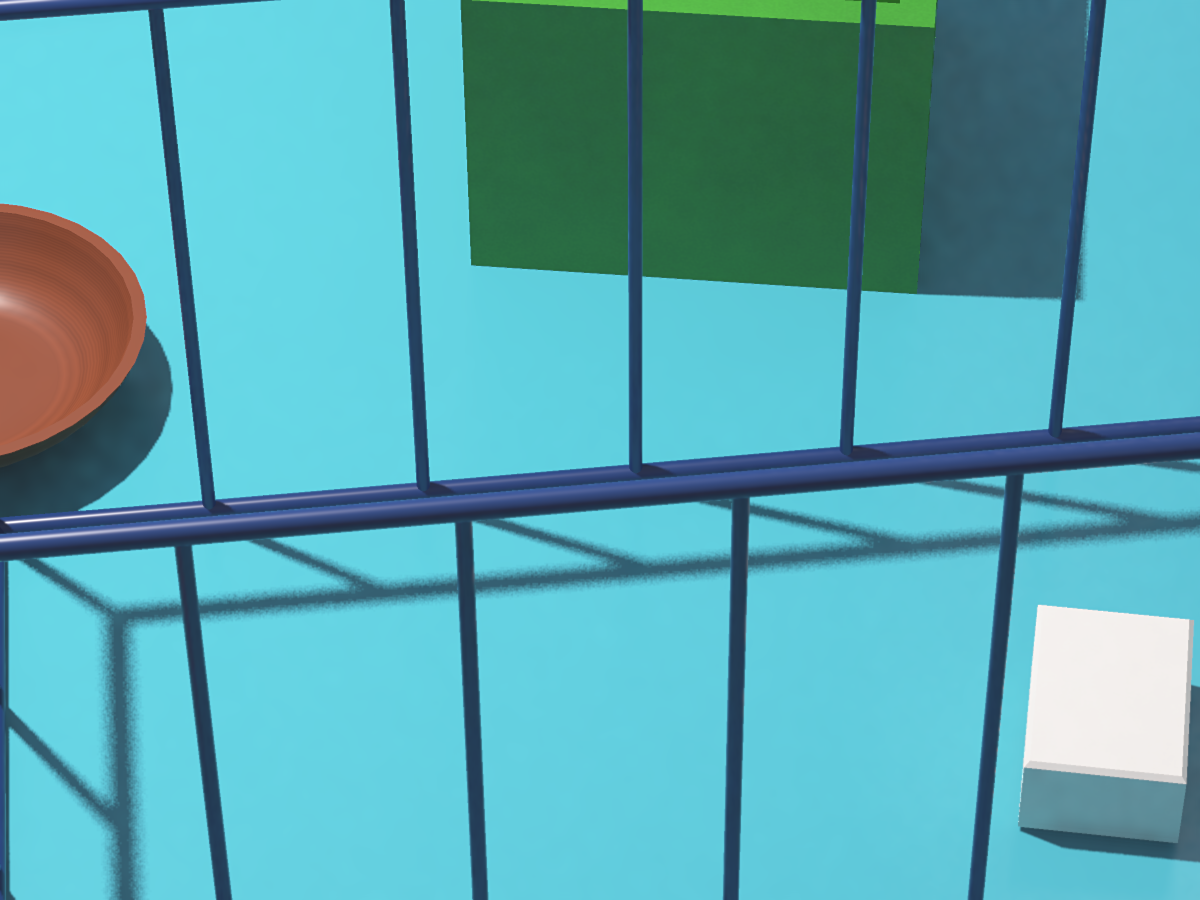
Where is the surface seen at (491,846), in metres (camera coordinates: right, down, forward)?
(-0.022, 0.080, 0.776)

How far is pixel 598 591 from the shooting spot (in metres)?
0.83

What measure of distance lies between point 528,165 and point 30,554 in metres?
0.27

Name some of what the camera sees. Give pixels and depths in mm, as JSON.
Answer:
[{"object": "block", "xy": [1107, 724], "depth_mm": 772}]

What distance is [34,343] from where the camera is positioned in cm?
88.1

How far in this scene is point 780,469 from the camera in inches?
25.45

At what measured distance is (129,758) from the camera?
79.4 cm

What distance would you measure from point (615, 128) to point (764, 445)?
80 mm

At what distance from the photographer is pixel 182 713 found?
803mm

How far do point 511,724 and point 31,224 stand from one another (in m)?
0.18

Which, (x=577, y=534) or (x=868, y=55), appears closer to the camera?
(x=868, y=55)

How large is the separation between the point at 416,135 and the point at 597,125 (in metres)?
0.08

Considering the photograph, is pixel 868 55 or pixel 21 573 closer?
pixel 868 55

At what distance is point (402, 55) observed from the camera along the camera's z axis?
2.497 ft

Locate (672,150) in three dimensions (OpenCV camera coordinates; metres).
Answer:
(0.017, -0.068, 0.875)

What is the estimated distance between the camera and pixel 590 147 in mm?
877

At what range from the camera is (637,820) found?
2.562ft
